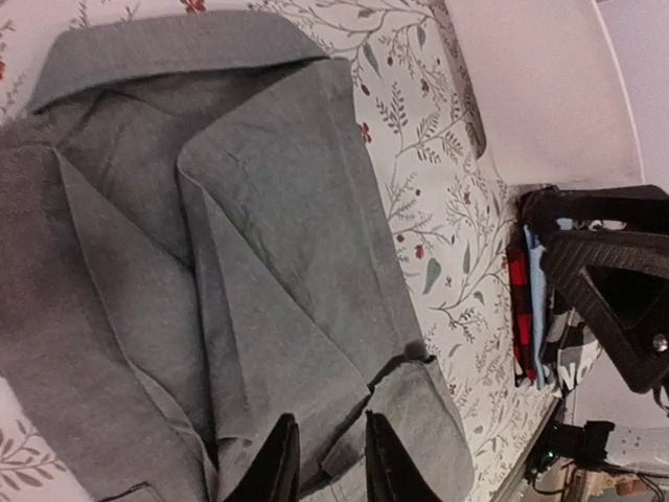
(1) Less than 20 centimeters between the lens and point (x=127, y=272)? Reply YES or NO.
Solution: YES.
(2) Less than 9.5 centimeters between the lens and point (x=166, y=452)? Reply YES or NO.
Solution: NO.
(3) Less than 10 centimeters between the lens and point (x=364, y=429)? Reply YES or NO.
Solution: NO.
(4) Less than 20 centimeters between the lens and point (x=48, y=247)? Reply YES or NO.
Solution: YES.
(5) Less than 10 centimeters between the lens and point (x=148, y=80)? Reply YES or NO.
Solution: NO.
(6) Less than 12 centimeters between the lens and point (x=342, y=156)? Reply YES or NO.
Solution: NO.
